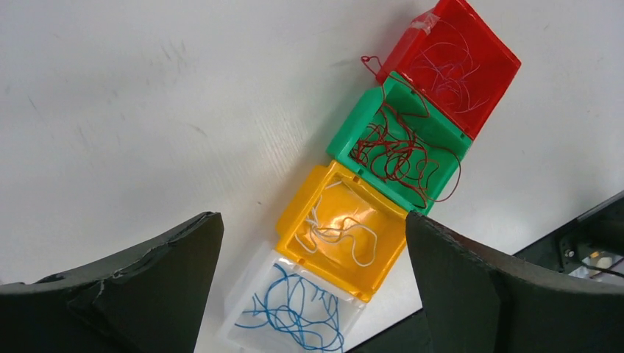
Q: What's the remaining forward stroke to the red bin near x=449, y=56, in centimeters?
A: 31.2 centimeters
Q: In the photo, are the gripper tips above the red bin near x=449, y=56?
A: No
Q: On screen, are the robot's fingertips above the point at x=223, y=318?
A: Yes
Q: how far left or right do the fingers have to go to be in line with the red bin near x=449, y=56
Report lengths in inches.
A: Right by 6.9 inches
